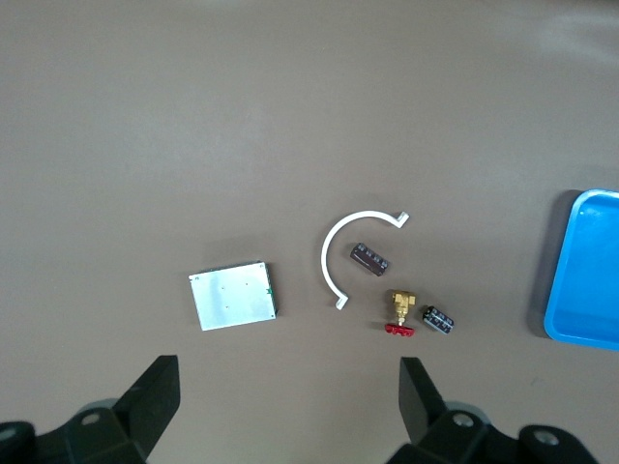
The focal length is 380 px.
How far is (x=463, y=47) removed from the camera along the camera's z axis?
24.13 inches

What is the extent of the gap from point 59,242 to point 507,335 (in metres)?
0.82

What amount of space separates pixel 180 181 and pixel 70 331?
0.35 m

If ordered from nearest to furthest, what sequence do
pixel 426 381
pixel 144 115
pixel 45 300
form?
pixel 426 381
pixel 144 115
pixel 45 300

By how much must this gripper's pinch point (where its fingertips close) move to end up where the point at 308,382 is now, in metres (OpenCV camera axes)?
(0.002, 0.206, 0.522)

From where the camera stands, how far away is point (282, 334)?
676 mm

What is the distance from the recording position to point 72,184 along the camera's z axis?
64.8 centimetres

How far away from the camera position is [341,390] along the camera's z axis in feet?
2.25

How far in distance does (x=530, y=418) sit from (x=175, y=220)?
2.432 feet

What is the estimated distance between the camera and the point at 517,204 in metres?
0.64

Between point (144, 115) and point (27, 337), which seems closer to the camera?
point (144, 115)

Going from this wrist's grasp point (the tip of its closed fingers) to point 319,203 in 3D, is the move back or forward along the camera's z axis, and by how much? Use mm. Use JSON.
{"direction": "forward", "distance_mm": 483}

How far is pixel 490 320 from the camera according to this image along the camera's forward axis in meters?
0.67

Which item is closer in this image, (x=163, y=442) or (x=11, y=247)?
(x=11, y=247)

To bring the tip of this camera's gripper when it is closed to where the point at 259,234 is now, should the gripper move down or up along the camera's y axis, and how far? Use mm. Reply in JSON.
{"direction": "up", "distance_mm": 65}

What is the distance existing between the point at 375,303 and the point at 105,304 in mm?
486

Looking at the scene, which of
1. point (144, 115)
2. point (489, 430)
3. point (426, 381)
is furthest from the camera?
point (144, 115)

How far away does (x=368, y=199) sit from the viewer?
64.5cm

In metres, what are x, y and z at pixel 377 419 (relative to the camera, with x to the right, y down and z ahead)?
(0.121, 0.340, 0.693)

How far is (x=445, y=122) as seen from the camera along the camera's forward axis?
62.8 cm

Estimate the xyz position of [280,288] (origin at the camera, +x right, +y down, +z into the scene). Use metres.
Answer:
(-0.056, 0.093, 0.666)

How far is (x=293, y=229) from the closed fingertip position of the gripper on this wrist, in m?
0.49

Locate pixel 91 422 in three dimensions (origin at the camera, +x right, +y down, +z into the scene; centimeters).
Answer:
(-6.1, 5.2, 10.2)

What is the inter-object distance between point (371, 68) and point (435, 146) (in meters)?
0.17

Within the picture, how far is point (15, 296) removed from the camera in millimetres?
673

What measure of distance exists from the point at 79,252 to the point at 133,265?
0.325 feet

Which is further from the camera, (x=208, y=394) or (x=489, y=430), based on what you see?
(x=208, y=394)
